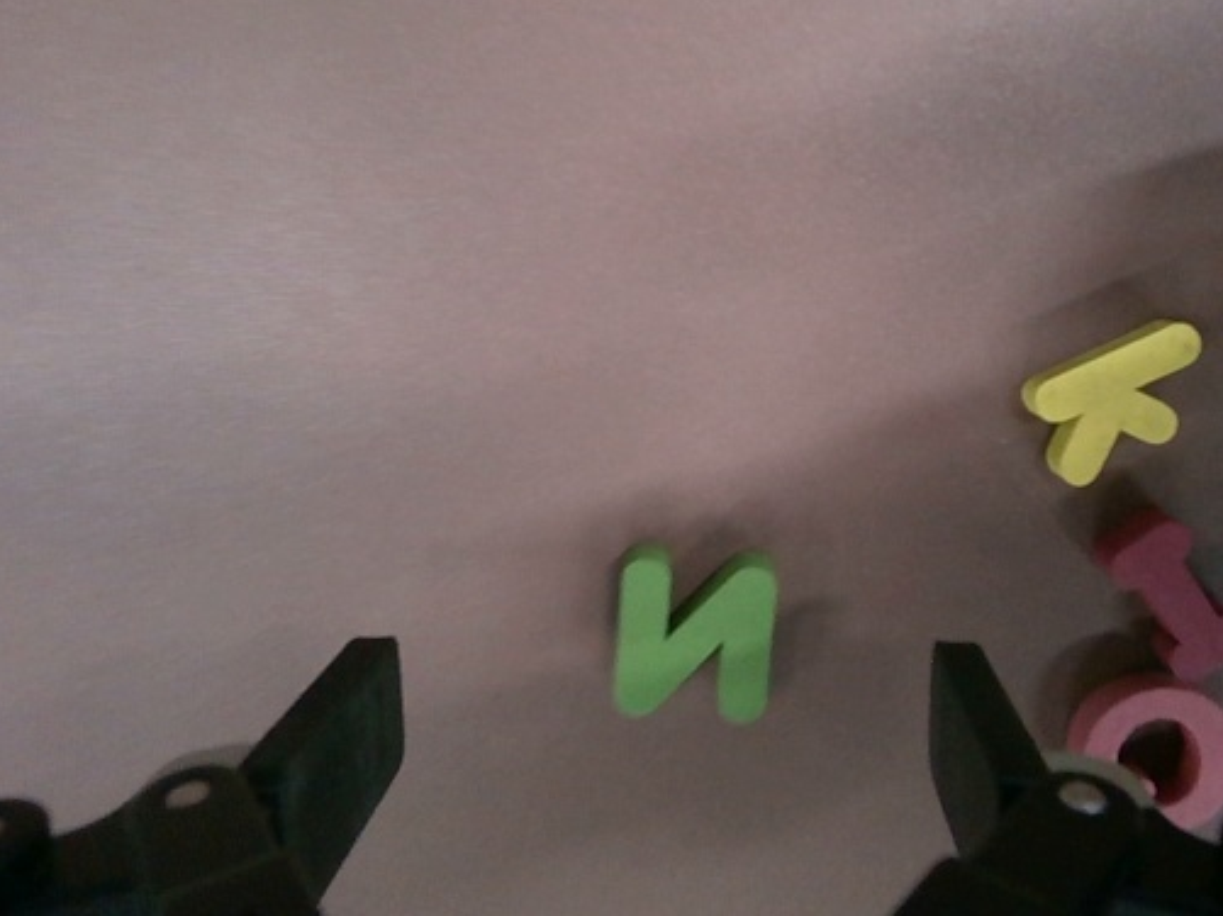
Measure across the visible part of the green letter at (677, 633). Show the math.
Physical span ≈ 2.9 cm
Opposite edges: (619, 629), (770, 640)
Span in pixels = √((770 - 619)² + (640 - 629)²) = 151 px
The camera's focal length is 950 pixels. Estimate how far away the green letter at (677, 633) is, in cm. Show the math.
Distance from the camera = focal length · physical span / span in pixels = 950 · 2.9 / 151 = 18.2 cm
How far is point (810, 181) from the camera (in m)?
0.18
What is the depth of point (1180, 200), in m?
0.18
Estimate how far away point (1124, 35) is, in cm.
17.8
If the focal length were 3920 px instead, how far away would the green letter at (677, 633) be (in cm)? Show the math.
Distance from the camera = focal length · physical span / span in pixels = 3920 · 2.9 / 151 = 75.3 cm
